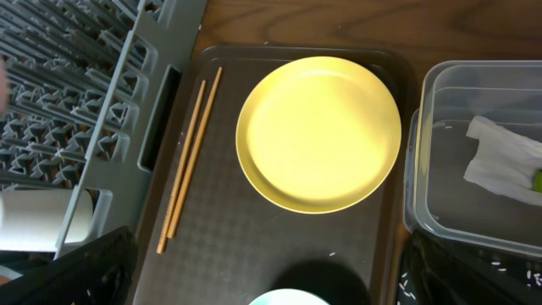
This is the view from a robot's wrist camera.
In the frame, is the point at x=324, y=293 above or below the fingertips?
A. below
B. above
A

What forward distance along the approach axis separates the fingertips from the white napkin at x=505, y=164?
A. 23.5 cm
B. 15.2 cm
B

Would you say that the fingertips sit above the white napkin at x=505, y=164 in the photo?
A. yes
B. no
B

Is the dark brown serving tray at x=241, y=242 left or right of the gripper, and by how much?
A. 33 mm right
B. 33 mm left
B

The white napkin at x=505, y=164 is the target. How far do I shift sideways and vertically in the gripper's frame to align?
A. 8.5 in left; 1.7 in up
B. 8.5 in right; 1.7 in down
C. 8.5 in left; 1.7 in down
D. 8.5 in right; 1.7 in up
B

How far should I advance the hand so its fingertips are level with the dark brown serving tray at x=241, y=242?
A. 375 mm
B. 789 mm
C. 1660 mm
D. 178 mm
D

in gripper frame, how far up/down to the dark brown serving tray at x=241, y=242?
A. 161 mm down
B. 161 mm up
A

